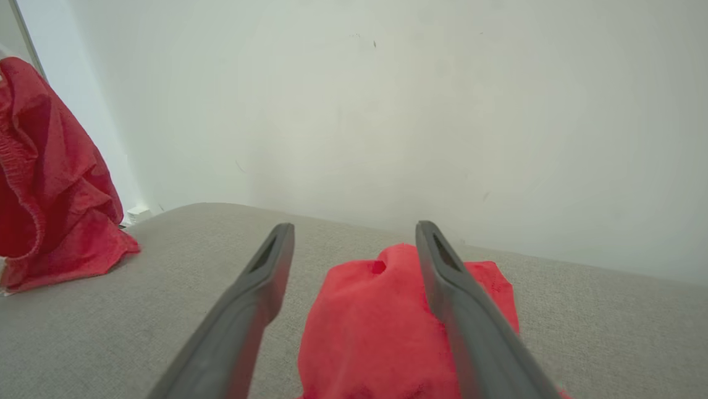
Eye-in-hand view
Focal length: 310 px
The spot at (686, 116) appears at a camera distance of 33.5 centimetres.
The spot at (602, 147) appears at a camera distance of 38.9 centimetres.
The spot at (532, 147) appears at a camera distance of 43.2 centimetres.
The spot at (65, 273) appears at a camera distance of 35.7 centimetres.
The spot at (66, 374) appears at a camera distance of 22.8 centimetres.
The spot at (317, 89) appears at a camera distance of 58.5 centimetres.
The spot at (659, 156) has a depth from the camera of 36.0 centimetres.
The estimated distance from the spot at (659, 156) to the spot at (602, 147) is 6.4 centimetres.
